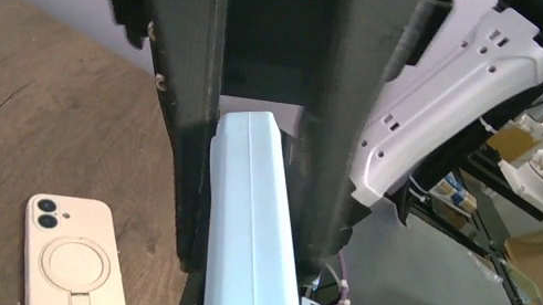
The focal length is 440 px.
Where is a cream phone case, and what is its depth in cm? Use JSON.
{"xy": [75, 304], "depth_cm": 34.1}
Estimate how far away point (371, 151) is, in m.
0.392
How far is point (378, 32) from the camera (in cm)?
9.9
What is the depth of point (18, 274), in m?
0.345
